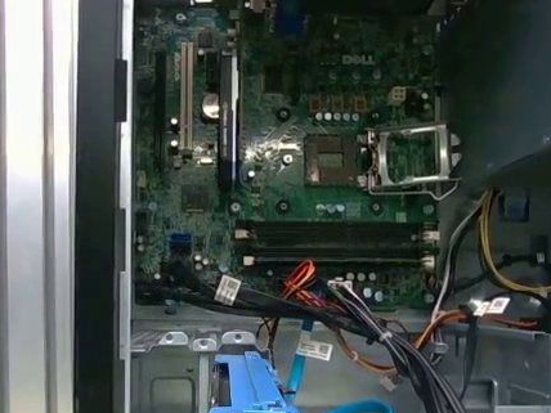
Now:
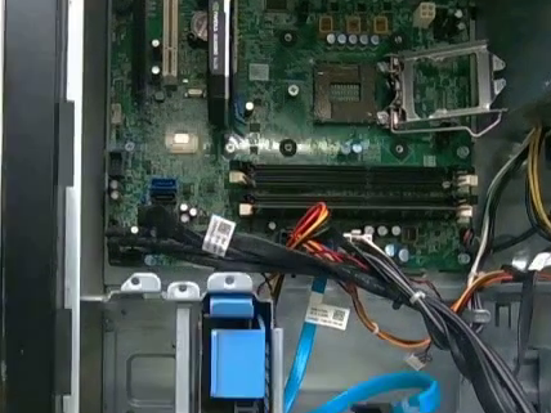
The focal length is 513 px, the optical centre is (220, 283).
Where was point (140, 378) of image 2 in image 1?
[161, 397]
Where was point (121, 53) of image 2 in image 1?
[145, 127]
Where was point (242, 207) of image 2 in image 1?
[246, 259]
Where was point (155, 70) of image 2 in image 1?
[173, 143]
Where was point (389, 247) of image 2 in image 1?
[367, 290]
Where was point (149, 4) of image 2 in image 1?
[169, 86]
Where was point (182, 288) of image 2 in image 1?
[203, 343]
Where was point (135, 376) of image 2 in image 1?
[157, 395]
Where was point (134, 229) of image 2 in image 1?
[157, 276]
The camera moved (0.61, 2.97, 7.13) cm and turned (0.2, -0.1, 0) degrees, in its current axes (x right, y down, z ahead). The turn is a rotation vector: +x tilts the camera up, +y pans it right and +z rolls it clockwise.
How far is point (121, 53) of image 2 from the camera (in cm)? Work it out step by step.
Match in image 1: (145, 127)
Lens distortion: small
Corrected for the turn = (145, 127) rotated by (-0.2, 0.1, 0) degrees = (146, 129)
Shift in y = 129 − 53 = 76 px
Pixels from centre = 129 − 283 = -154 px
Depth = (focal length × move down − pixels from centre × move ahead) ÷ shift = (513 × 2.97 − (-154) × 7.13) ÷ 76 = (1523.61 − (-1098.02)) ÷ 76 = 2621.63 ÷ 76 = 34.5 cm
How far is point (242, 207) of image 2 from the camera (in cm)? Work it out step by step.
Match in image 1: (246, 259)
Lens distortion: small
Corrected for the turn = (246, 259) rotated by (-0.2, 0.1, 0) degrees = (247, 261)
Shift in y = 261 − 207 = 54 px
Pixels from centre = 261 − 283 = -22 px
Depth = (focal length × move down − pixels from centre × move ahead) ÷ shift = (513 × 2.97 − (-22) × 7.13) ÷ 54 = (1523.61 − (-156.86)) ÷ 54 = 1680.47 ÷ 54 = 31.1 cm
